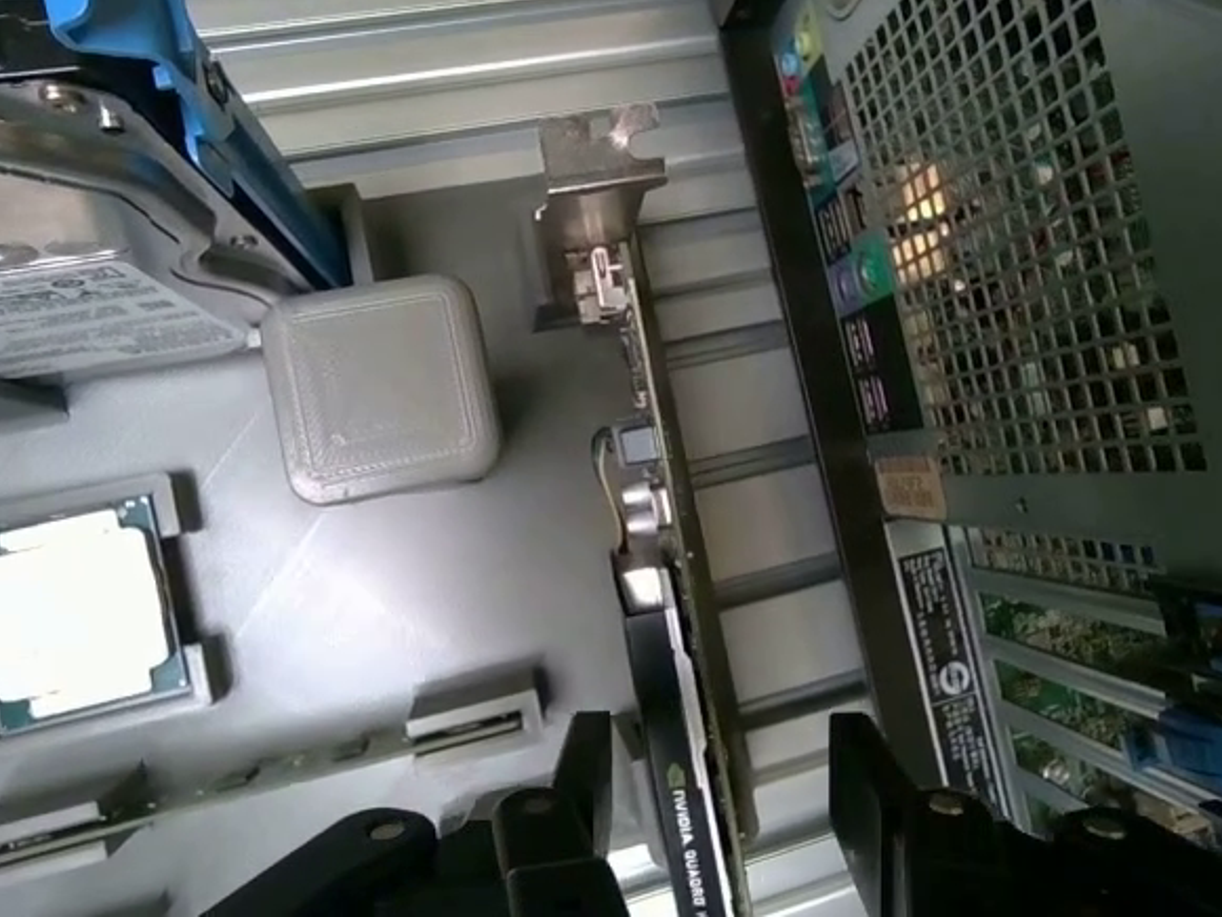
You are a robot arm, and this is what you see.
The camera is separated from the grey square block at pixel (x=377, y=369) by 4.3 inches.
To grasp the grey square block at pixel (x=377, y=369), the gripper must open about 1.1 inches.
